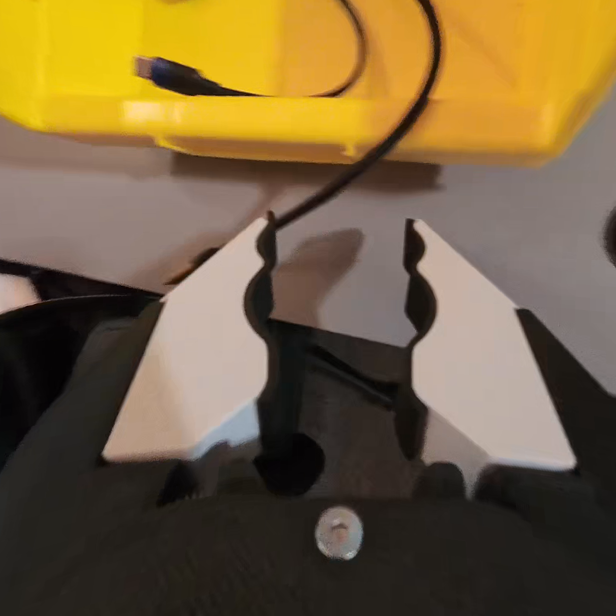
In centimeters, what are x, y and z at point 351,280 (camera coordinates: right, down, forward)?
(2.2, -1.5, 18.5)

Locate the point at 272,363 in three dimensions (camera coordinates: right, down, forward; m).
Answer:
(-0.006, 0.009, 0.080)

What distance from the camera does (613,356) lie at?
0.150 m

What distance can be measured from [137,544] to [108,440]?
21 millimetres

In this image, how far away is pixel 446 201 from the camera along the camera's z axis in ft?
0.536

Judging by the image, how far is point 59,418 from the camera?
0.075 metres

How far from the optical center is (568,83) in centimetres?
9.0

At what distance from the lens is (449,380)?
2.94 inches

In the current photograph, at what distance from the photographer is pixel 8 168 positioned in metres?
0.249

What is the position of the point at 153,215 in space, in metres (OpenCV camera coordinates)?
(-0.081, -0.052, 0.218)

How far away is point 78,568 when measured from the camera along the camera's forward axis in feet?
0.184

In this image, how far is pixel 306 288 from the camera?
19.4 centimetres

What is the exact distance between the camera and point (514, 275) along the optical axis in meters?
0.159

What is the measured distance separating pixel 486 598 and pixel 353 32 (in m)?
0.192
